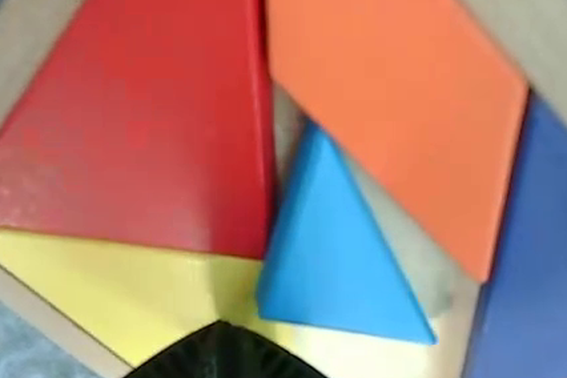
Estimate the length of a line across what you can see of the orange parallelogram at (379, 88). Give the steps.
Real size ~ 2.5 cm
Opposite edges: (330, 134), (465, 11)
Size in pixels = sqrt((465 - 330)**2 + (134 - 11)**2) = 183 px
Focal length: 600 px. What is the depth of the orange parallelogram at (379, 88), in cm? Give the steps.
Depth = focal length * real size / size in pixels = 600 * 2.5 / 183 = 8.2 cm
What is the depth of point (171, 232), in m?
0.110
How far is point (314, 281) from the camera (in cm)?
10.7
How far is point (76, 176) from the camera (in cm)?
10.7
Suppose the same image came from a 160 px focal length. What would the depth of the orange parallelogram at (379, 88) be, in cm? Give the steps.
Depth = focal length * real size / size in pixels = 160 * 2.5 / 183 = 2.2 cm
